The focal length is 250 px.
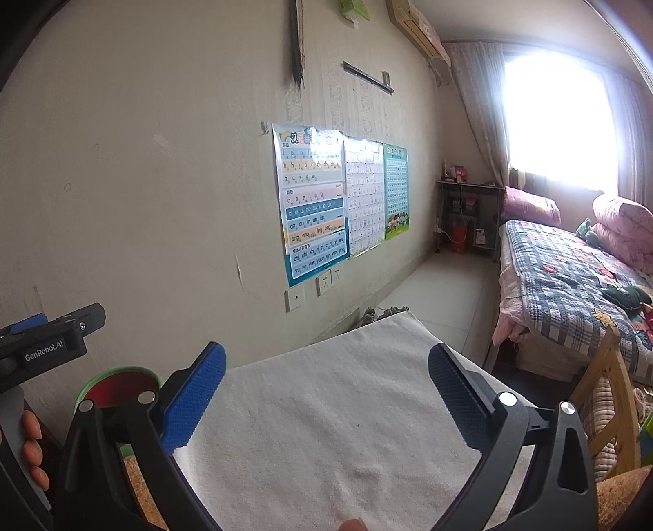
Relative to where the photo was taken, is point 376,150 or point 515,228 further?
point 515,228

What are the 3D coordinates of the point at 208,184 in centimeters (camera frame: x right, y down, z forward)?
(-32.1, -22.4, 60.7)

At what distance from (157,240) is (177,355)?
33.2cm

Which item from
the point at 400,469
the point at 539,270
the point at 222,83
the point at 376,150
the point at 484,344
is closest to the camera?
the point at 400,469

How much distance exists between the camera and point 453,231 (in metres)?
2.339

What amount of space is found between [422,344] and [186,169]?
0.706 metres

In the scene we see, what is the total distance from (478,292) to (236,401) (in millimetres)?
1736

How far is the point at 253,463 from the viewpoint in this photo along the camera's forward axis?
253mm

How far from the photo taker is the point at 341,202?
108.6 cm

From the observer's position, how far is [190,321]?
2.053 feet

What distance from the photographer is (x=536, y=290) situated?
1.700ft

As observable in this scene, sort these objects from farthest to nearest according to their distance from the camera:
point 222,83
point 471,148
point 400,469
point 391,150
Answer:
point 471,148, point 391,150, point 222,83, point 400,469

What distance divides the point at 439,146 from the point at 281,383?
2.634 m

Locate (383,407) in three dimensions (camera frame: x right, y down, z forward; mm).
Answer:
(90, 224, 344)

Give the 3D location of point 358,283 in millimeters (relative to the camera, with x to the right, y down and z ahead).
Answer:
(172, 97, 1325)

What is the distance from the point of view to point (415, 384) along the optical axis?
0.383 meters

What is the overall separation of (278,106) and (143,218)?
0.559 meters

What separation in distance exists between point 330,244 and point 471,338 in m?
0.886

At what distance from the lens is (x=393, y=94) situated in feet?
4.348

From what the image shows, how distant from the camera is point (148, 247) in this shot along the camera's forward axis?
50.4cm

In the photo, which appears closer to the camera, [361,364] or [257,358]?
[361,364]

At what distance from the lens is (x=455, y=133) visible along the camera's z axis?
2.228 metres

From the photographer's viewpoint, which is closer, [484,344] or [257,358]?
[257,358]
